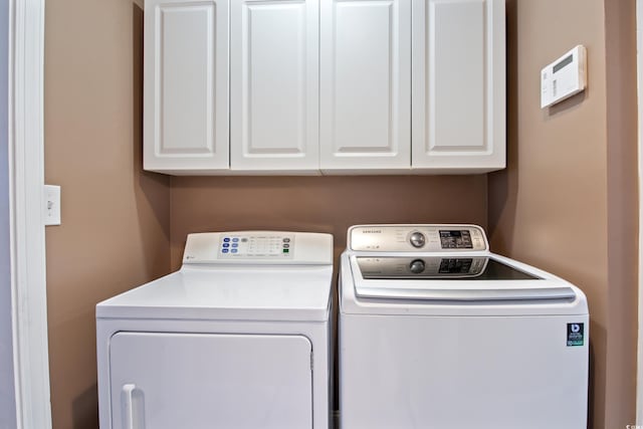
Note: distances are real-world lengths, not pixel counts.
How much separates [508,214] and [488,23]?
81cm

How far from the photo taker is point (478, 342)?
859mm

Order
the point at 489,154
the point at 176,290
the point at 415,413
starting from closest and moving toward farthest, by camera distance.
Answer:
the point at 415,413 < the point at 176,290 < the point at 489,154

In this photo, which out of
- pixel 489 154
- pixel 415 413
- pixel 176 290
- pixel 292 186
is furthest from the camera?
pixel 292 186

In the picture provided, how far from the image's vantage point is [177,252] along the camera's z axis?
1.76 metres

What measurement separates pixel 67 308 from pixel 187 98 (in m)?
0.92

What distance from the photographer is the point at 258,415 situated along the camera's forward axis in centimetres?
90

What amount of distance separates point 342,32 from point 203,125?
0.71m

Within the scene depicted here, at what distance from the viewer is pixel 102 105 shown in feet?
3.99

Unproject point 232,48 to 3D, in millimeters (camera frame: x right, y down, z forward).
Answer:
(-381, -710, 1361)

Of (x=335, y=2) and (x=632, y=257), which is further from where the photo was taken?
(x=335, y=2)

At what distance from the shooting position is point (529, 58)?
4.04 feet

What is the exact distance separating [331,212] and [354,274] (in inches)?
26.4

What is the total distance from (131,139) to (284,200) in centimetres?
76

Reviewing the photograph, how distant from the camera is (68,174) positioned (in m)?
1.06

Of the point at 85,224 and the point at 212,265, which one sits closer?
the point at 85,224

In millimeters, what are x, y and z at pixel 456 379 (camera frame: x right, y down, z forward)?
(367, 447, 862)

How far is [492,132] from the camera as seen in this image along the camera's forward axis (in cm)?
132

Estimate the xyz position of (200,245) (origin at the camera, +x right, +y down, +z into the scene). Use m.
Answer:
(-0.60, 0.15, 1.57)

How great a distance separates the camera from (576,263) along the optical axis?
100 cm

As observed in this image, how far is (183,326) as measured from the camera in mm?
929

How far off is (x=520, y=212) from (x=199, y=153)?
4.59ft

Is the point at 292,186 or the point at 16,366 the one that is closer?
the point at 16,366
